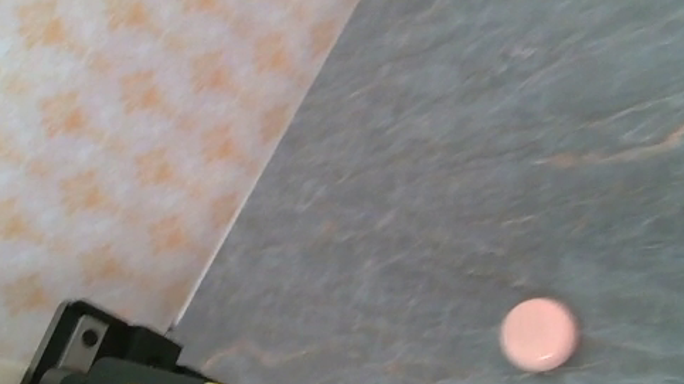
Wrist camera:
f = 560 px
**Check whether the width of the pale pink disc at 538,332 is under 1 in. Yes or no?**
No.

